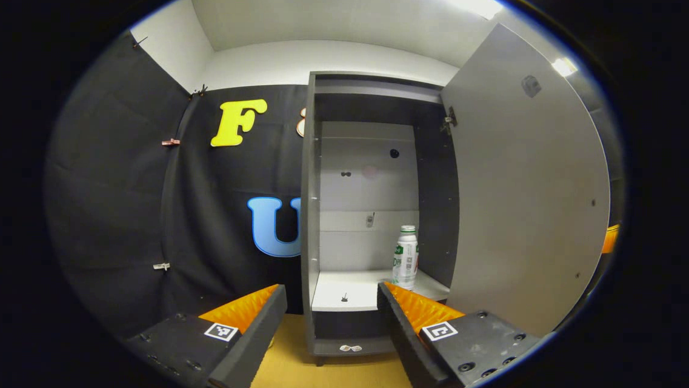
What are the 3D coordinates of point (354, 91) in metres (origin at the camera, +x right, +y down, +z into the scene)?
(0.031, -0.300, 0.435)

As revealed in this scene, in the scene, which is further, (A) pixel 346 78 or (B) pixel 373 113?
(B) pixel 373 113

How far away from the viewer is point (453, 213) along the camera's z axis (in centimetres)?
44.9

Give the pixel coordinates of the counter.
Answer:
(332, 374)

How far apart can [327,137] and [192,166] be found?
70.5 cm

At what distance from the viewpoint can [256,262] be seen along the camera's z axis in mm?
777

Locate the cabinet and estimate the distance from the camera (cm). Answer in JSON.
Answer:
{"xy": [310, 217], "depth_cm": 39.2}

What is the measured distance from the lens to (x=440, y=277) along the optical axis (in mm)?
468

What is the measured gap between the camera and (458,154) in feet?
1.335

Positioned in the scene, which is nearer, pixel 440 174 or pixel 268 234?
pixel 440 174

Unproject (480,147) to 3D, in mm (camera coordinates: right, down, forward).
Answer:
(285, -109, 319)

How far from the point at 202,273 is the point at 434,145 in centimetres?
120.4

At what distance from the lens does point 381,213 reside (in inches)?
26.79

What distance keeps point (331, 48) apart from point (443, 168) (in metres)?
1.276

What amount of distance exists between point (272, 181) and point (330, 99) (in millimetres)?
513

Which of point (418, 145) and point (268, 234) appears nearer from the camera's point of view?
point (418, 145)

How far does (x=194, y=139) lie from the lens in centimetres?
76.5

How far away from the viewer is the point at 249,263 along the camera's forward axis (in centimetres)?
77.1

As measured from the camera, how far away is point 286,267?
79.5 centimetres
